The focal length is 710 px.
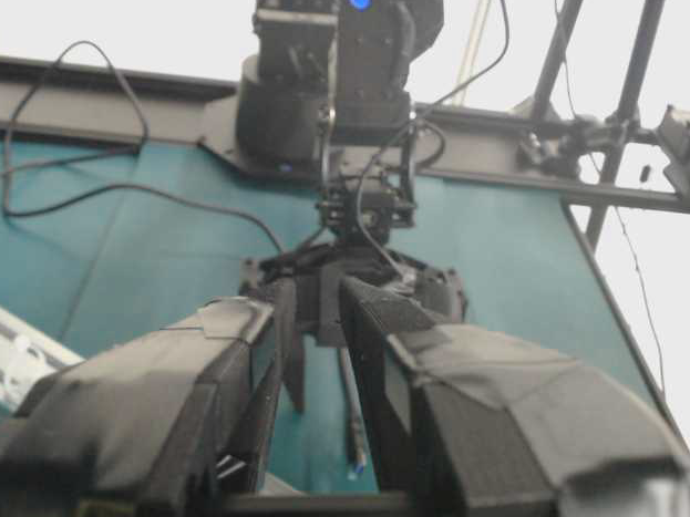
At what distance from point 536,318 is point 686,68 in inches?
39.22

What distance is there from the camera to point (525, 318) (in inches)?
24.72

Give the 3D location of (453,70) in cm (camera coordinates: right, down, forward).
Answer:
(22.0, -38.3, 143.5)

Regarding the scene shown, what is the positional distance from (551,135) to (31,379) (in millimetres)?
685

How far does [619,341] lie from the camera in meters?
0.622

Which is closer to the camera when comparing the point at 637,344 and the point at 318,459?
the point at 318,459

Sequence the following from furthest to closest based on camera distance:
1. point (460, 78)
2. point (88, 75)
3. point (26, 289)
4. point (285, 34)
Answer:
point (460, 78)
point (88, 75)
point (285, 34)
point (26, 289)

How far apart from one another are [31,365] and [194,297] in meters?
0.159

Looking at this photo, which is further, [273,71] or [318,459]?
[273,71]

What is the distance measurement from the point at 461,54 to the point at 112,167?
35.30 inches

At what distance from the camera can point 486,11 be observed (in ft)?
4.478

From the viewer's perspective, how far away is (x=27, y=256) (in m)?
0.598

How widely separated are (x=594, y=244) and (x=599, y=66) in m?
0.696

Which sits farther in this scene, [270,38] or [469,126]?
[469,126]

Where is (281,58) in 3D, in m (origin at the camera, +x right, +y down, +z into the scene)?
(-0.064, -0.203, 0.711)

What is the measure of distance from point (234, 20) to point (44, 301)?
89.9 centimetres

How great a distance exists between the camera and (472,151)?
2.820 feet

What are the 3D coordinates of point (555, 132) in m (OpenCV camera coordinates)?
(0.266, -0.159, 0.894)

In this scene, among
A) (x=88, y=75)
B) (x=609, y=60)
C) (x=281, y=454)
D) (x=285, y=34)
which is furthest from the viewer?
(x=609, y=60)

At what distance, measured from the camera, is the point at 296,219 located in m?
0.694

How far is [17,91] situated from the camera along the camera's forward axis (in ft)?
2.691

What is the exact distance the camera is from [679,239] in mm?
774

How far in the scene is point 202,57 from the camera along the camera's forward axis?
53.42 inches
